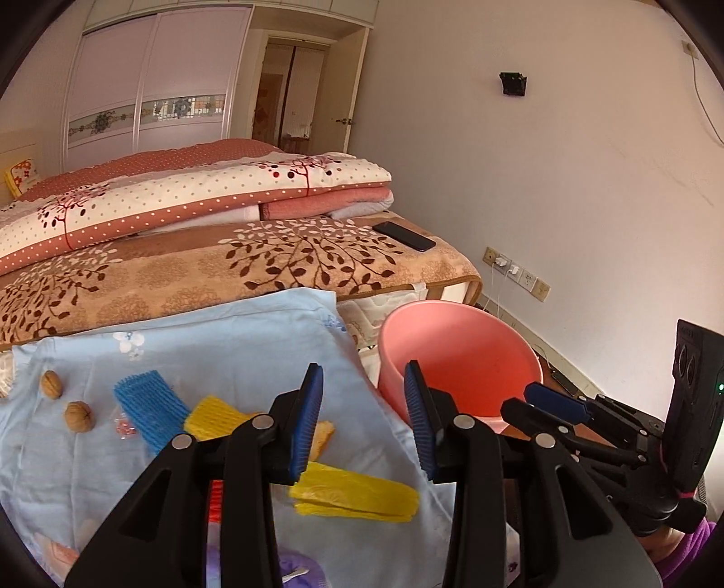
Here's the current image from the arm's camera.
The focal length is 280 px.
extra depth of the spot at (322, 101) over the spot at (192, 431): 246.5 cm
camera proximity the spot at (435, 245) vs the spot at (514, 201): The spot at (435, 245)
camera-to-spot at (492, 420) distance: 22.9 cm
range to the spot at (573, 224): 96.1 cm
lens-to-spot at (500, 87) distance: 104.5 cm
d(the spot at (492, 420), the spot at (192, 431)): 26.0 cm
